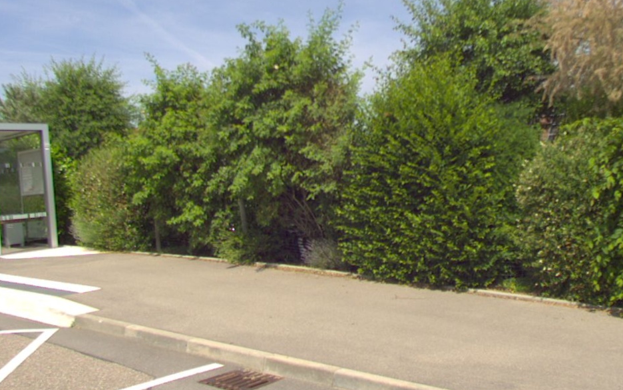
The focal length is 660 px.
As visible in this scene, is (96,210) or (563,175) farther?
(96,210)

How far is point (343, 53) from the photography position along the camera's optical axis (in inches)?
390

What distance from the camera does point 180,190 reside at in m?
11.4

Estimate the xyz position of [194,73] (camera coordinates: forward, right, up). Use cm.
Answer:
(1284, -227, 227)

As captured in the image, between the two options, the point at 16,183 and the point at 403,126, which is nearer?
the point at 403,126

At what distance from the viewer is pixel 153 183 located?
11.6 m

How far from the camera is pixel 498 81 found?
936cm

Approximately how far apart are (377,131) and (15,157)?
10056mm

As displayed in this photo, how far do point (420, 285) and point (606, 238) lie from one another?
2423 mm

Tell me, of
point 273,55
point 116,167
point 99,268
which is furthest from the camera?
point 116,167

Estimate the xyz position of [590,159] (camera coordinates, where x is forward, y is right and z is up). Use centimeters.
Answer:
(692, 291, 37)

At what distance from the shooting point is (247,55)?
9.47 meters

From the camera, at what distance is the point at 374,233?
8735 mm

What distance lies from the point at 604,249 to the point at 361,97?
406 cm

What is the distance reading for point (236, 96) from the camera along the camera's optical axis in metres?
9.90

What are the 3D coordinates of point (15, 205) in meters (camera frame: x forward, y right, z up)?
(15.46, -6.86, -0.23)

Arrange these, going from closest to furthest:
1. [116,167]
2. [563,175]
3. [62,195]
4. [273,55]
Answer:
[563,175]
[273,55]
[116,167]
[62,195]

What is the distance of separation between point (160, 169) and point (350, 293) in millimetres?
4789

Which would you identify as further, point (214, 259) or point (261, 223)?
point (214, 259)

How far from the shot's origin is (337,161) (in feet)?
28.4

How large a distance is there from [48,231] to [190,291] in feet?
23.1

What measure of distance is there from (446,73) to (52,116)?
10757 millimetres

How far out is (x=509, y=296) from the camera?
24.7 ft
